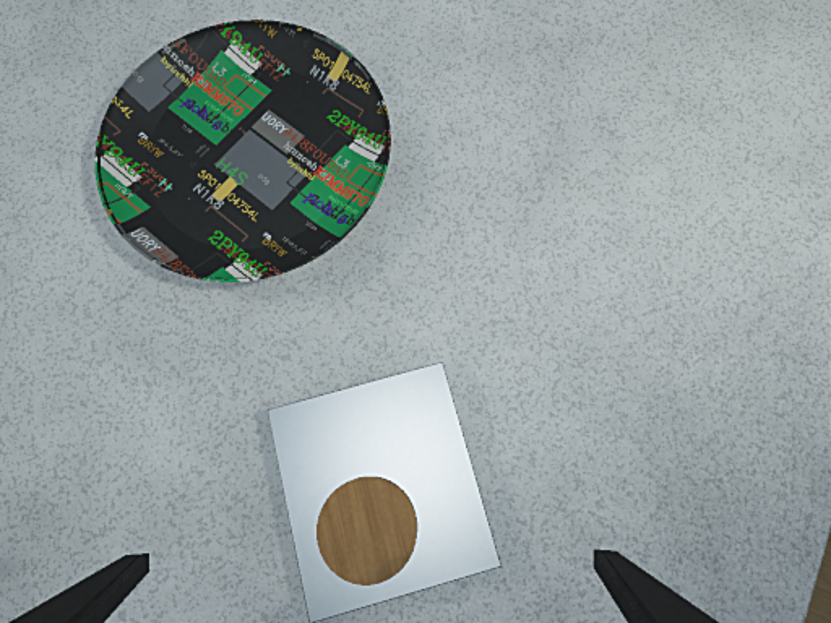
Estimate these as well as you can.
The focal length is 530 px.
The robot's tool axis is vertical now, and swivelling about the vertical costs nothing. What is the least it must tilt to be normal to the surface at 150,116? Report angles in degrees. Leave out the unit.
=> 20
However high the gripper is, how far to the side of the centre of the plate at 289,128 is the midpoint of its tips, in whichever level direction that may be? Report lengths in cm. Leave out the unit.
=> 17
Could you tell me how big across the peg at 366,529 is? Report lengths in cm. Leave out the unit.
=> 4
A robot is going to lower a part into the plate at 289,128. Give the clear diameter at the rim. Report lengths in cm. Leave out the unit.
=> 13
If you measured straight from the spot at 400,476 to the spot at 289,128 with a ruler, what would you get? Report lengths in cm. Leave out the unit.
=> 16
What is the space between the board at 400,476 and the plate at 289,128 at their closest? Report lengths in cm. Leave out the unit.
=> 5
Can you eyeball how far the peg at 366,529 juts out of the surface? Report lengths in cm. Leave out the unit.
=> 1
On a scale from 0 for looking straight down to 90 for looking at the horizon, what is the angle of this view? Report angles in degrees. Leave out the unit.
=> 15
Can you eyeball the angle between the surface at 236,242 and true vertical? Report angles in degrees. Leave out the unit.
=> 88
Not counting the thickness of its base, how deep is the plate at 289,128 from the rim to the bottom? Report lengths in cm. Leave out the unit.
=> 1
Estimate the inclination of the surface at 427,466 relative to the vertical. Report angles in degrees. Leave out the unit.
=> 90
